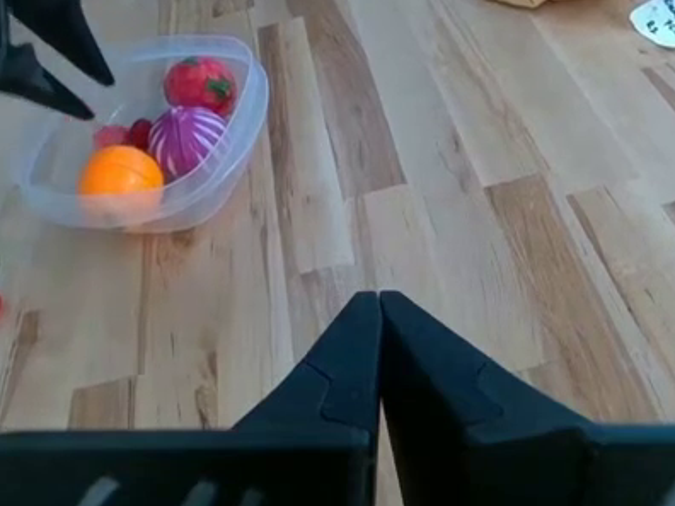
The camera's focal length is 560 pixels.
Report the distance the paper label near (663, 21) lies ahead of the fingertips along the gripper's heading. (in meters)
about 0.33 meters

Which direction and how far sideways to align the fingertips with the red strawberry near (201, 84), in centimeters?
10 centimeters left

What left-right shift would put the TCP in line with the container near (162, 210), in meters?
0.11 meters left

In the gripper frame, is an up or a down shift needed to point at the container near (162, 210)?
down

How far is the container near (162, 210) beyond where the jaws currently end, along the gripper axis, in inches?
about 9 inches

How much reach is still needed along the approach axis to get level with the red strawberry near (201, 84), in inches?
about 12 inches

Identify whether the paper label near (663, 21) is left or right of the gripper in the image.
right

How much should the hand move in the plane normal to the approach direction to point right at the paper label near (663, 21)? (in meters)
0.23 meters right / 0.05 meters up

